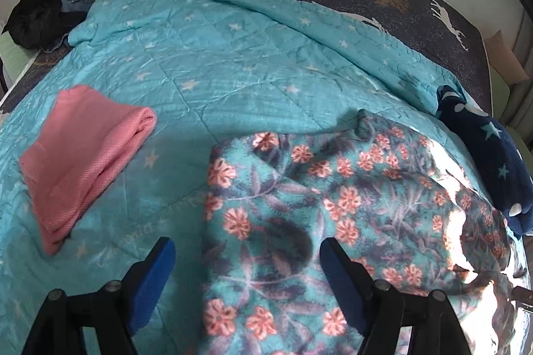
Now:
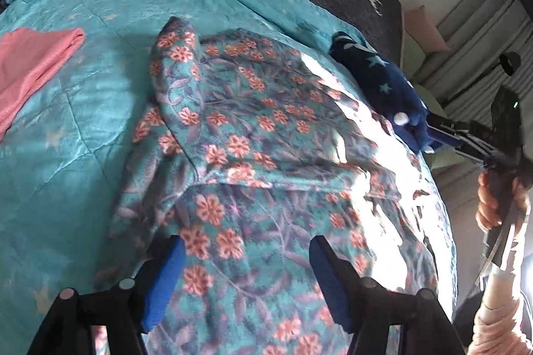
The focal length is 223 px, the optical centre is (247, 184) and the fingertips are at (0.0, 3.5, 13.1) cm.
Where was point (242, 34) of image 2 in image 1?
[371, 126]
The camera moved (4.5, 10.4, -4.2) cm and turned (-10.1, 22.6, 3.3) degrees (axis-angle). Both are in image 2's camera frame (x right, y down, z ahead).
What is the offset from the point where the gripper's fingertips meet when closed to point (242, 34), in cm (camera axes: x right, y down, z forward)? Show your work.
Same point in image 1: (371, 126)
Lens distortion: too large to triangulate
Estimated depth: about 24.9 cm
Right of the camera: about -0.6 cm
Down from the camera: about -20.1 cm
Offset = (right, down, depth) - fingertips = (-0.6, -20.1, 24.9) - (0.0, 3.5, 13.1) = (-0.6, -23.6, 11.8) cm
Between the fingers? no
